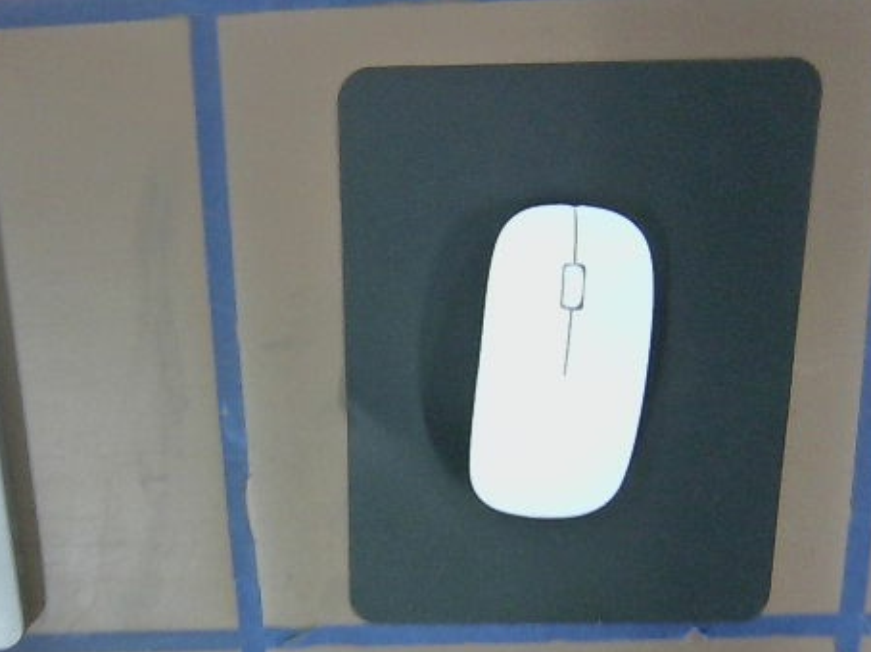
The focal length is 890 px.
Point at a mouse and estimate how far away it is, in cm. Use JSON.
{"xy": [568, 284], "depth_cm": 30.2}
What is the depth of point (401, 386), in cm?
33.5
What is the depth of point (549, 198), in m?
0.32
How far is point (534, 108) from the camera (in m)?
0.31
